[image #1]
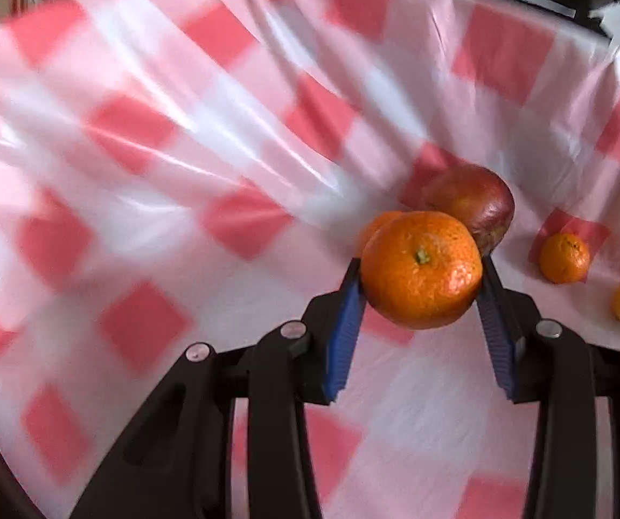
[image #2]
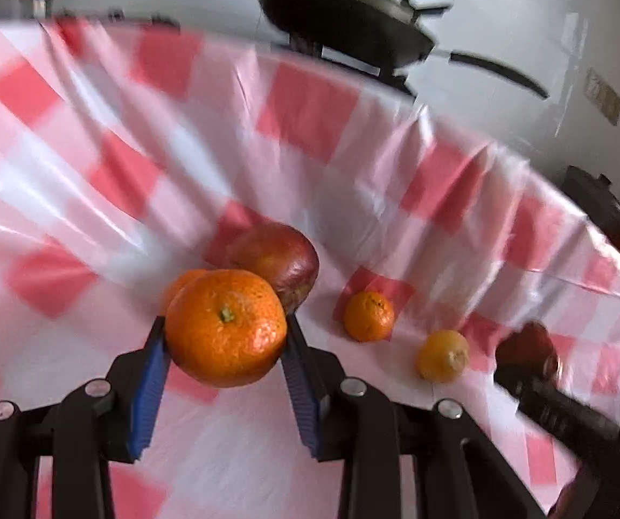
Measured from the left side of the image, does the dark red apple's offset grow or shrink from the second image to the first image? Grow
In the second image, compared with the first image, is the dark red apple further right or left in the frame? Left
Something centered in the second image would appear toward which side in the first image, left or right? Right
